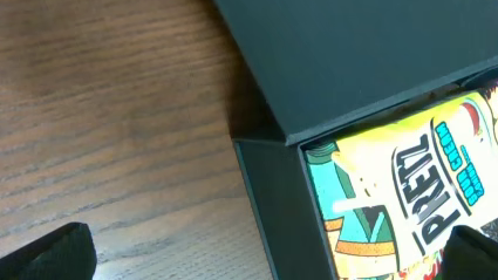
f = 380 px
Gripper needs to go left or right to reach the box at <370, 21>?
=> Right, I think.
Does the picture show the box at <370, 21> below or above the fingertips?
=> The box at <370, 21> appears above the fingertips in the picture.
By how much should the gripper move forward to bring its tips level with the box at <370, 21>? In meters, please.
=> Still 0.147 meters.
